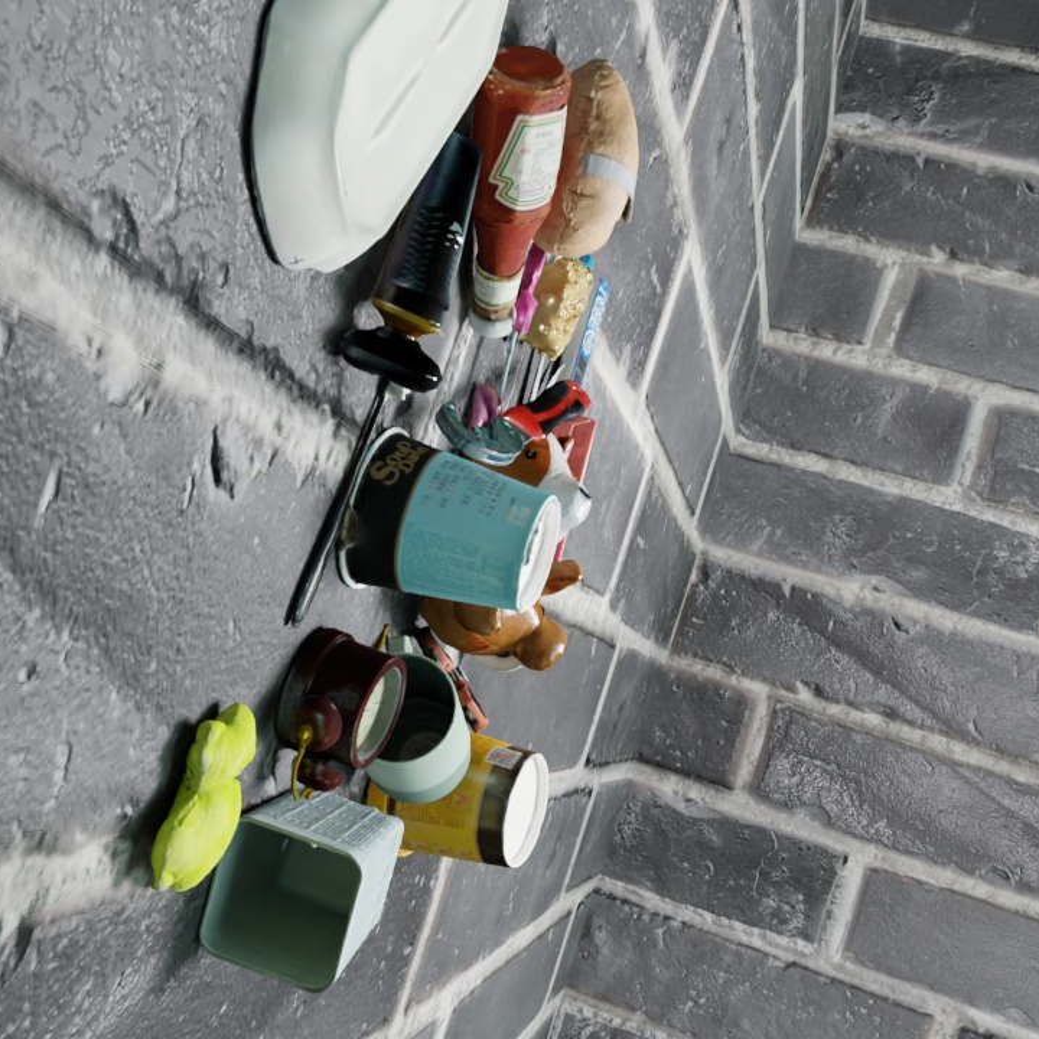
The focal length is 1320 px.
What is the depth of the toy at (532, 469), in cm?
101.7
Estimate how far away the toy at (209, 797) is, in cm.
71.8
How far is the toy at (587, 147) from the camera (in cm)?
97.4
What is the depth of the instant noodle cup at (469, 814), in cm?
107.0
